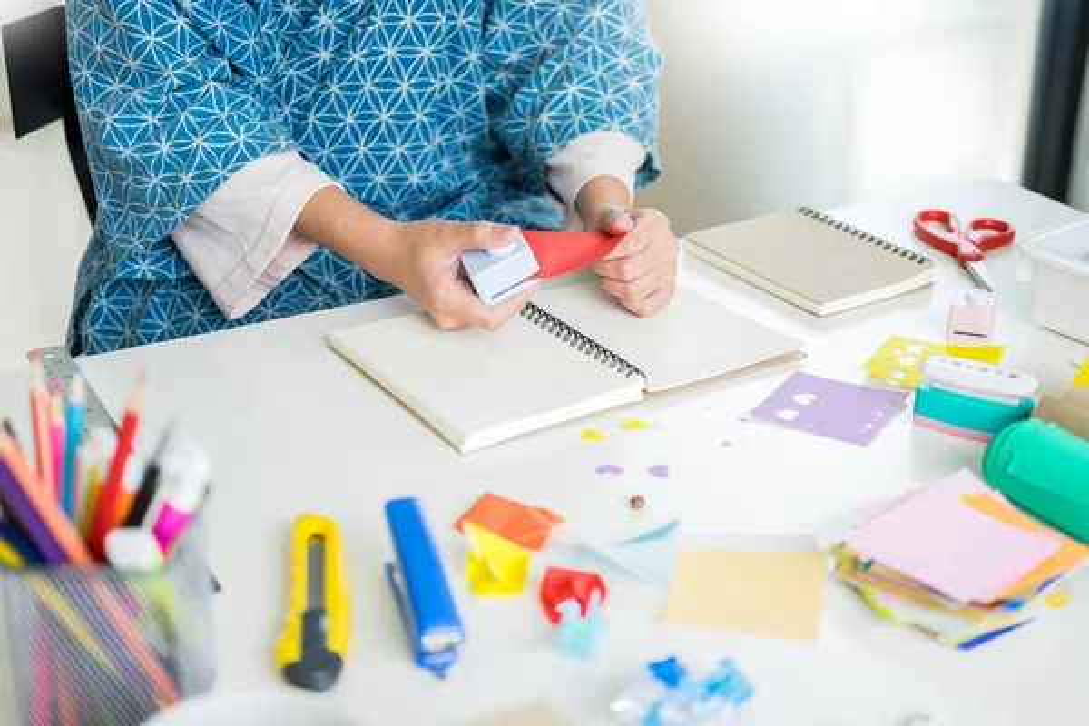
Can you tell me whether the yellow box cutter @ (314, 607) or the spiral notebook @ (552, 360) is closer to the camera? the yellow box cutter
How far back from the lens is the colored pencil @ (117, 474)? 1.03 m
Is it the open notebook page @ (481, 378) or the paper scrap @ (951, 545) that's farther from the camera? the open notebook page
